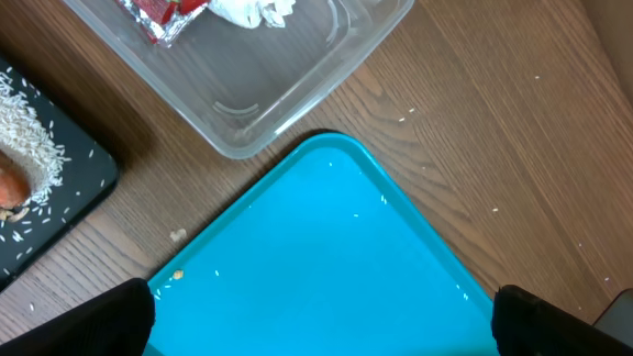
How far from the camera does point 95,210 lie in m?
0.322

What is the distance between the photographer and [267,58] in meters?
0.329

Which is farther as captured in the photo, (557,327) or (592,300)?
(592,300)

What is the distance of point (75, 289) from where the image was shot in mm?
329

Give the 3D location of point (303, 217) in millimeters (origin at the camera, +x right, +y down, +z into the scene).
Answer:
(-12, 39, 363)

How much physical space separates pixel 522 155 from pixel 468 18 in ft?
0.558

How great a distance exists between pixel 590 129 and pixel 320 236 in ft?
1.184

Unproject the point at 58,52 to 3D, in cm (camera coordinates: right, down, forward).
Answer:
(-21.2, -10.4, 29.5)

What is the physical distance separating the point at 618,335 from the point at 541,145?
280 millimetres

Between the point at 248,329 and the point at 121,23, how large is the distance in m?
0.308

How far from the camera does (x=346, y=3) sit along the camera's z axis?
337mm

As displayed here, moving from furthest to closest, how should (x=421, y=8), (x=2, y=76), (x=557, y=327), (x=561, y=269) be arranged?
(x=561, y=269) > (x=421, y=8) > (x=2, y=76) > (x=557, y=327)

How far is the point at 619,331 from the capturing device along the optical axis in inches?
18.05

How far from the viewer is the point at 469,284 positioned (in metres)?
0.416

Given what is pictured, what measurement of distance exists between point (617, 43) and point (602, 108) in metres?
0.076

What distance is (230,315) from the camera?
362mm

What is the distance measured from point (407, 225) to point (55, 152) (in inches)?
13.21

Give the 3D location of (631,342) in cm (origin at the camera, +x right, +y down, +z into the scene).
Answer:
(40.1, 20.9, 44.3)

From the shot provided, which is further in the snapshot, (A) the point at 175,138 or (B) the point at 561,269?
(B) the point at 561,269

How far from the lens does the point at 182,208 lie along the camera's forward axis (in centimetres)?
33.7

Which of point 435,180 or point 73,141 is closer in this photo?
point 73,141

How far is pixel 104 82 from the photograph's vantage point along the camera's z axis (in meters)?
0.306

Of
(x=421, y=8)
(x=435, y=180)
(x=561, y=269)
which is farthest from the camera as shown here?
(x=561, y=269)
